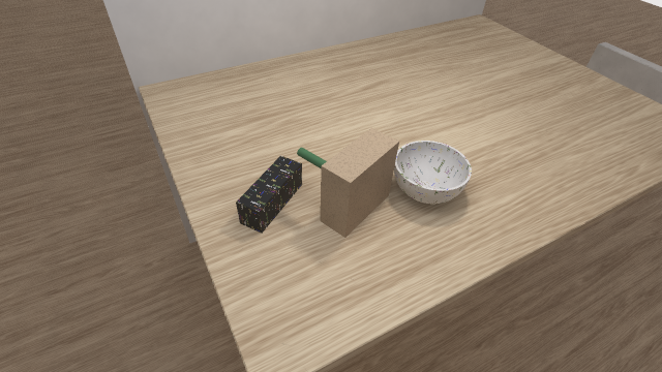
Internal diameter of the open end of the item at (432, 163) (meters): 0.147 m
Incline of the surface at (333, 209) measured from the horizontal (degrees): 90 deg
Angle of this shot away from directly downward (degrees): 46 deg
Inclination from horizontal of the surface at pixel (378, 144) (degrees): 0 deg
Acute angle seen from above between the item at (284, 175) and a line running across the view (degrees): 63 deg
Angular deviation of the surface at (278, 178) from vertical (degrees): 89 deg
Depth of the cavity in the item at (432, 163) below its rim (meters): 0.077 m
